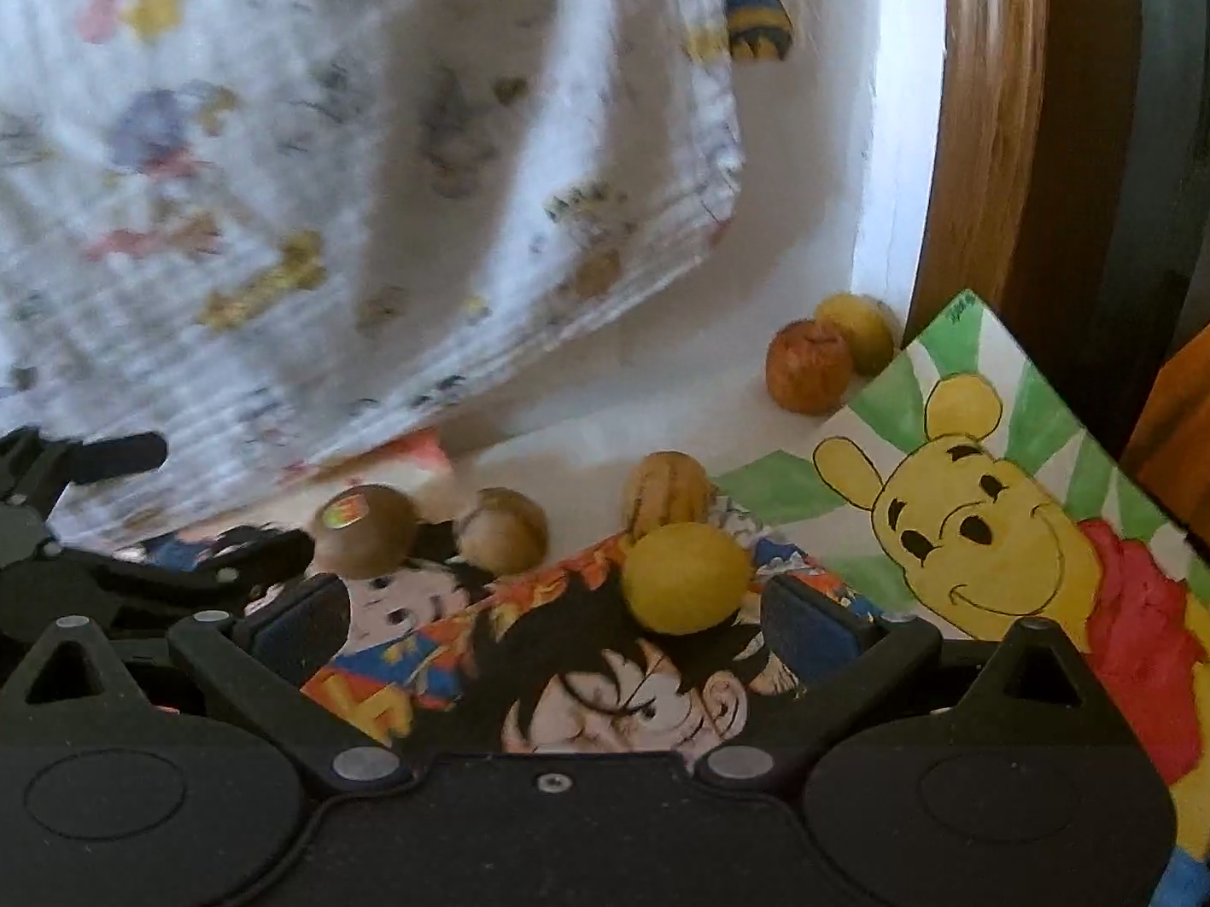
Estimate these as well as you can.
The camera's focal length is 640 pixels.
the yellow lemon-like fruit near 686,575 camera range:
11 inches.
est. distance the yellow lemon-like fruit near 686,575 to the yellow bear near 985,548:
8 inches.
